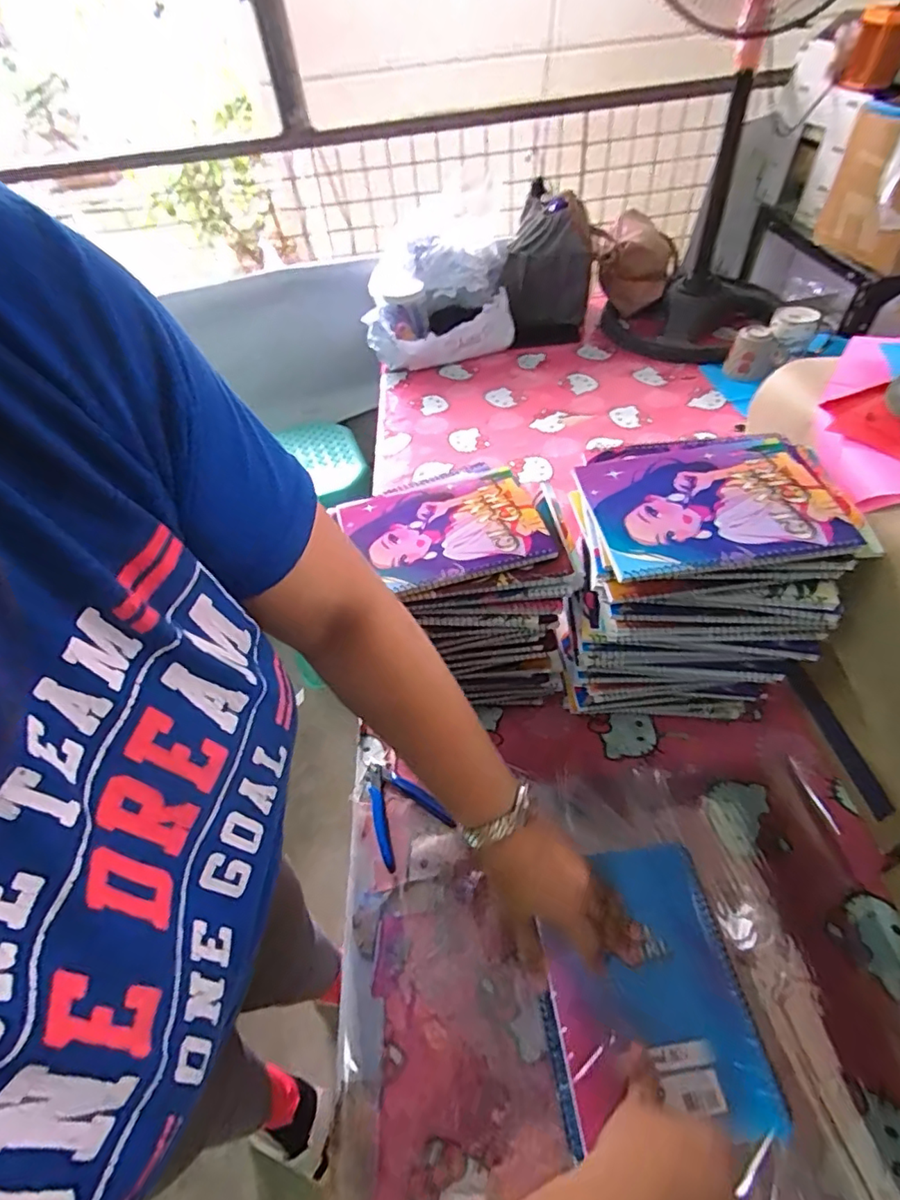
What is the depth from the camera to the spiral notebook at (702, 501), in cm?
49.1
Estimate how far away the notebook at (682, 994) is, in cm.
45.4
